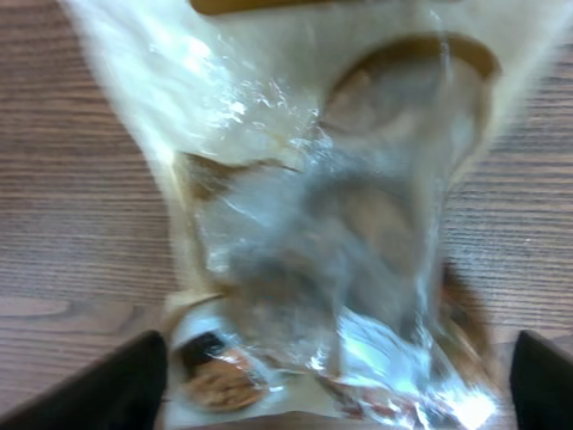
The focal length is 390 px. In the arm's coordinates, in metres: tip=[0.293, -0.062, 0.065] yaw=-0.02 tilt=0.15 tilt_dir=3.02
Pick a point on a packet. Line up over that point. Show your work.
Packet: pixel (313, 111)
Where the gripper would land: (354, 243)
Error right in the image ≈ -0.018 m
Error up in the image ≈ 0.045 m
Image right, in the arm's axes = (cos(yaw), sin(yaw)) = (cos(-0.02), sin(-0.02)) = (1.000, -0.020)
Image up, in the arm's axes = (-sin(yaw), cos(yaw)) = (0.020, 1.000)
Move = error right * image right + error up * image up = -0.018 * (1.000, -0.020) + 0.045 * (0.020, 1.000) = (-0.017, 0.045) m
Target = tip + move = (0.293, -0.062) + (-0.017, 0.045) = (0.276, -0.017) m
Distance to move = sqrt((-0.017)^2 + 0.045^2) = 0.048 m
Lined up before moving (within 0.02 m)? 0.048 >= 0.02, so no
